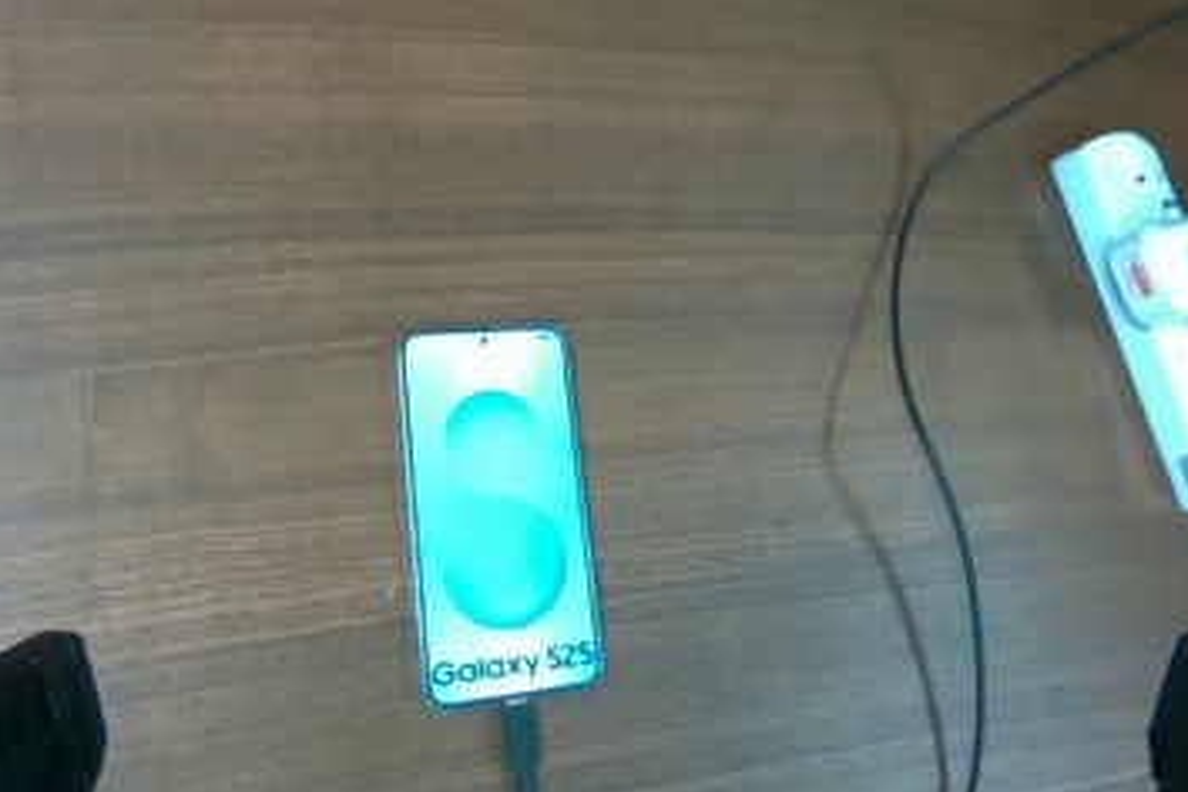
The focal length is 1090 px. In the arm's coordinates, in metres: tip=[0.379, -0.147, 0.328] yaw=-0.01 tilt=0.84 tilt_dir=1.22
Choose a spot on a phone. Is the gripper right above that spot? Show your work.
Phone: pixel (505, 565)
Where the gripper would land: (302, 666)
Offset right in the picture ~ 0.073 m
Offset up in the picture ~ 0.039 m
Picture right, in the arm's axes = (cos(yaw), sin(yaw)) = (cos(-0.01), sin(-0.01)) = (1.000, -0.010)
Picture up, in the arm's axes = (-sin(yaw), cos(yaw)) = (0.010, 1.000)
Move = offset right * picture right + offset up * picture up = 0.073 * (1.000, -0.010) + 0.039 * (0.010, 1.000) = (0.073, 0.038) m
Target = tip + move = (0.379, -0.147) + (0.073, 0.038) = (0.452, -0.109) m
Distance to move = sqrt(0.073**2 + 0.038**2) = 0.082 m
Lined up (within 0.02 m)? 0.082 >= 0.02, so no
